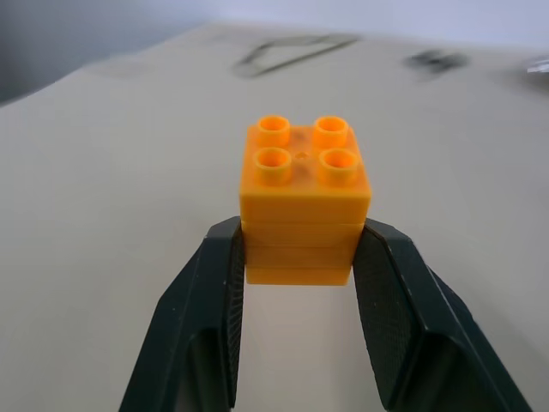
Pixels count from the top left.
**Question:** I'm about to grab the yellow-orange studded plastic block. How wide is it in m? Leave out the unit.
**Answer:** 0.031

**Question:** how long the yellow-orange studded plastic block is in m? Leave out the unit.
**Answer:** 0.047

